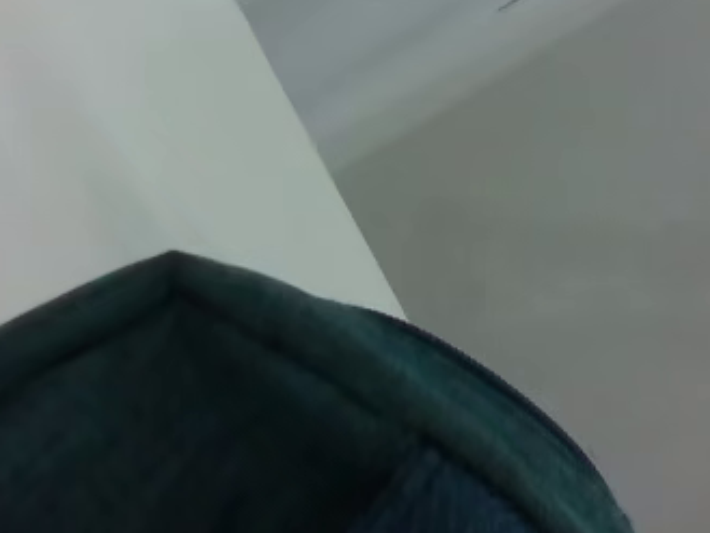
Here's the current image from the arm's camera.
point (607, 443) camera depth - 169 cm
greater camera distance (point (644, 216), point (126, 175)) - point (644, 216)
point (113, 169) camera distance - 60 cm
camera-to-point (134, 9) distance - 72 cm
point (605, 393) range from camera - 168 cm
